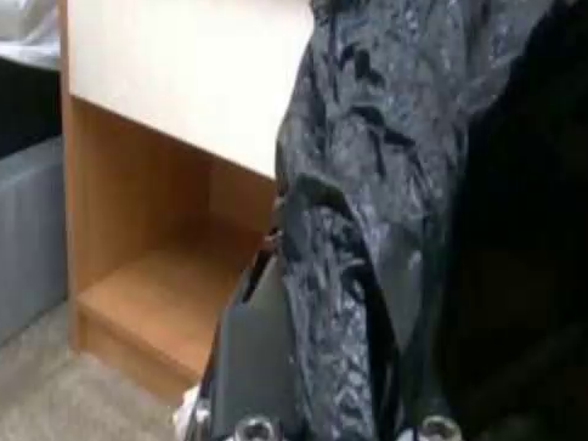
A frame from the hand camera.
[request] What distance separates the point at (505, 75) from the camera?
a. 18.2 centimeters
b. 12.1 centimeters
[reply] b
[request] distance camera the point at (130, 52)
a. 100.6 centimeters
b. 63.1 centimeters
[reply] b
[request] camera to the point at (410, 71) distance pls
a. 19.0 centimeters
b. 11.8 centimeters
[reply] b
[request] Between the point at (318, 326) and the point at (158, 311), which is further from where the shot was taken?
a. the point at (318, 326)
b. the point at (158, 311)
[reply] b
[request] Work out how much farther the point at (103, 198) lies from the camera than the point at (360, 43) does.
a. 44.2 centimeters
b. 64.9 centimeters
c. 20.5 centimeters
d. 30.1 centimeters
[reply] b
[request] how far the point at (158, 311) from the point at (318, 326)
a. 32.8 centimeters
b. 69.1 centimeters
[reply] b
